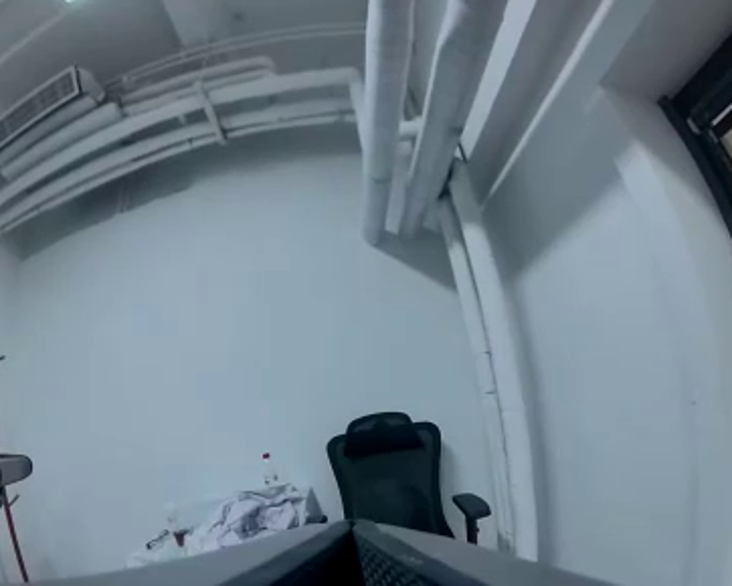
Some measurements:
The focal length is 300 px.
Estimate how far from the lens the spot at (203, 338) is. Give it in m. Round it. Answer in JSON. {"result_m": 1.44}
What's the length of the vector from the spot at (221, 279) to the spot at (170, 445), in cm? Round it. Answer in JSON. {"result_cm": 91}
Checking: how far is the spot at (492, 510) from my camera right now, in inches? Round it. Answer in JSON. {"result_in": 46}
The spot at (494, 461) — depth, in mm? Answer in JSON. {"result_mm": 1014}
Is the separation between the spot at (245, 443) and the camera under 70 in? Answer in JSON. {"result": true}
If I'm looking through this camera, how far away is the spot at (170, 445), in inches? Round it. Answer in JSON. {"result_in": 49}
